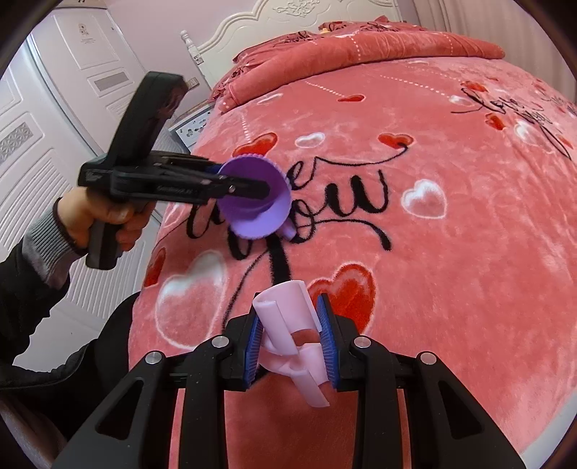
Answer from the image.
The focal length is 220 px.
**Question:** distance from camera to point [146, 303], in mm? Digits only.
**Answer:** 223

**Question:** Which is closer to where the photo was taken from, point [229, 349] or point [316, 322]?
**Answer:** point [229, 349]

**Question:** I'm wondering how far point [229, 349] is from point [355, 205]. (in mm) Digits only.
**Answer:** 173

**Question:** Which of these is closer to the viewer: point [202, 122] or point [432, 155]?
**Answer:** point [432, 155]

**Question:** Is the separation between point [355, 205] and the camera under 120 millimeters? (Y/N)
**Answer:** N

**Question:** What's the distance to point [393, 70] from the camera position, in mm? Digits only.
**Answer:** 457

